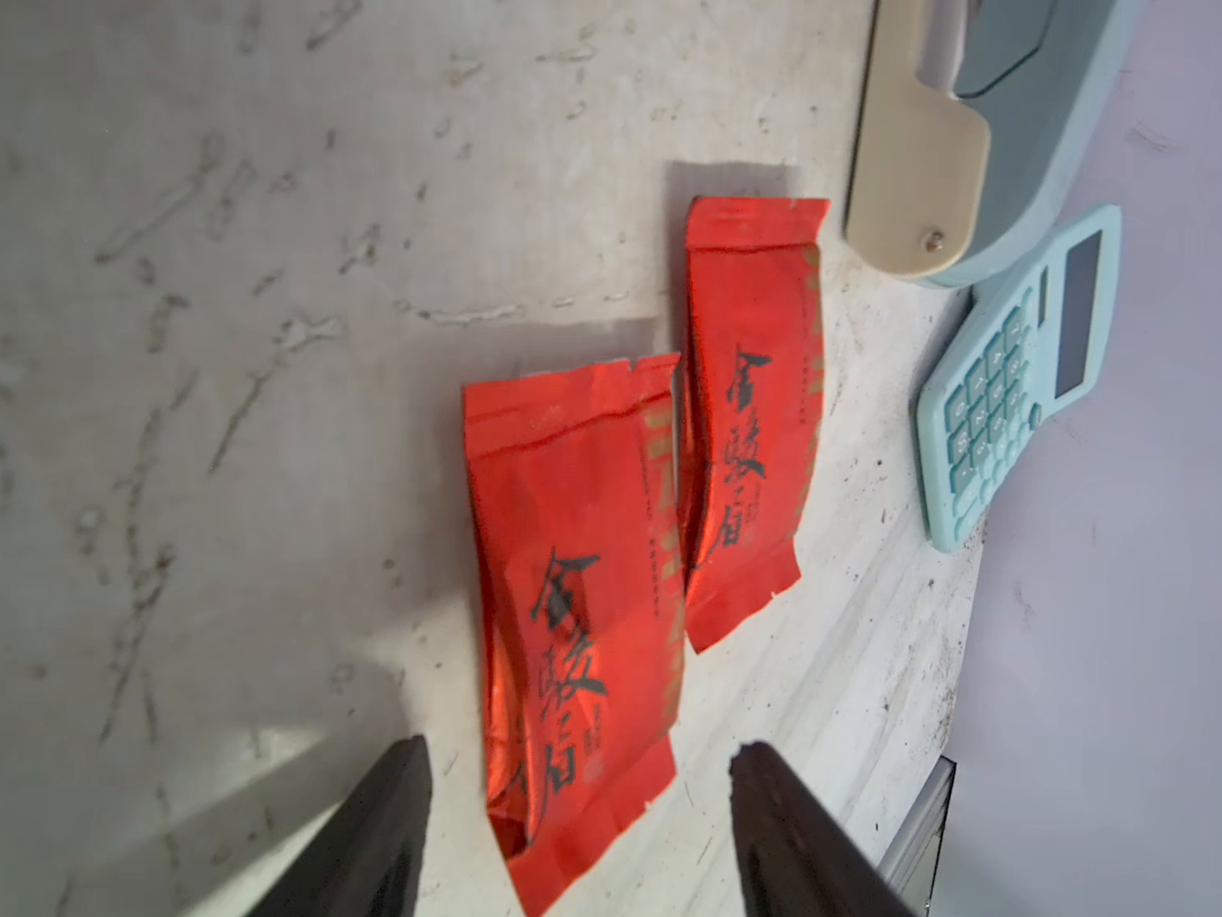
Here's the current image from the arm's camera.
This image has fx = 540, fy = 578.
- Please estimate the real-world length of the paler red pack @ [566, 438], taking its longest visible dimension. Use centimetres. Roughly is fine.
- roughly 10 centimetres
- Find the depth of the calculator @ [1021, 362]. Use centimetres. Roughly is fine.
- roughly 28 centimetres
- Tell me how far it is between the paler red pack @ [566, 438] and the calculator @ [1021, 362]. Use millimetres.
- roughly 294 millimetres
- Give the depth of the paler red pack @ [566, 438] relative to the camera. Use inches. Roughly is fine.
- roughly 4 inches
